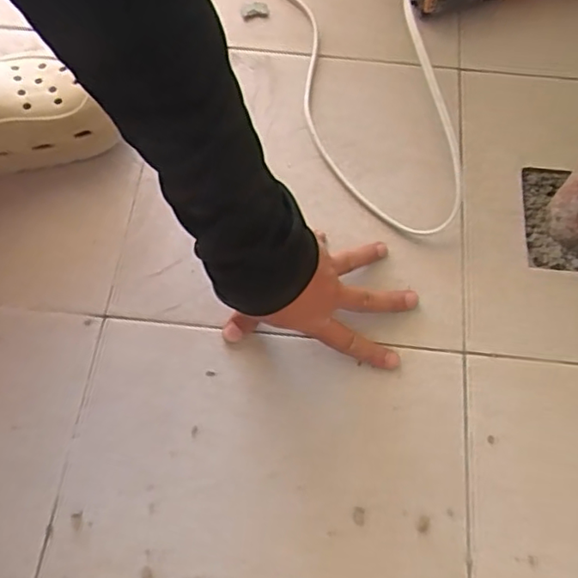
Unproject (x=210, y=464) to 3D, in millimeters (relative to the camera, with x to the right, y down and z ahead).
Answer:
(-58, 130, 455)

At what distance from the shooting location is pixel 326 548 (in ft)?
1.419

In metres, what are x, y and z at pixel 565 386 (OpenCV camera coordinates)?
(0.222, 0.078, 0.472)

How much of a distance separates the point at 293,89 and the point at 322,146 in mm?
74

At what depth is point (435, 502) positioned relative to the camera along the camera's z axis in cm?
44.5

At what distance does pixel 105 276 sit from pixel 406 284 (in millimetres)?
259

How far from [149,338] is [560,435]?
0.334m

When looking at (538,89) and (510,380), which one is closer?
(510,380)

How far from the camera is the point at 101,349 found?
0.488 metres

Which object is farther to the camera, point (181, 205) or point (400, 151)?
point (400, 151)

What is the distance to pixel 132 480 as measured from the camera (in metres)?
0.451

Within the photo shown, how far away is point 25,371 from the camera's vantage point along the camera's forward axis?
0.482 meters

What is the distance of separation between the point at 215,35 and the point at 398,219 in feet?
0.852

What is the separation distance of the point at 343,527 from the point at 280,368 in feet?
0.408

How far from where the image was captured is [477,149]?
547 millimetres

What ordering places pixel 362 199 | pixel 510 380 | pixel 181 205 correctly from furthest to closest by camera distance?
pixel 362 199 > pixel 510 380 > pixel 181 205

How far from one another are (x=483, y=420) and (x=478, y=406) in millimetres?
11

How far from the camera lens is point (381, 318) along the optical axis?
1.618ft

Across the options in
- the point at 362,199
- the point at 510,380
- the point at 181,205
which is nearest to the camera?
the point at 181,205

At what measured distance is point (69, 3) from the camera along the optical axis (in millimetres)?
275

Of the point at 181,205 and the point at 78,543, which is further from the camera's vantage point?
the point at 78,543

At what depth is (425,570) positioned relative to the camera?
0.426m

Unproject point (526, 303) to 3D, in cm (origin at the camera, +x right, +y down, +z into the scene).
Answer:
(20.2, 1.2, 49.6)
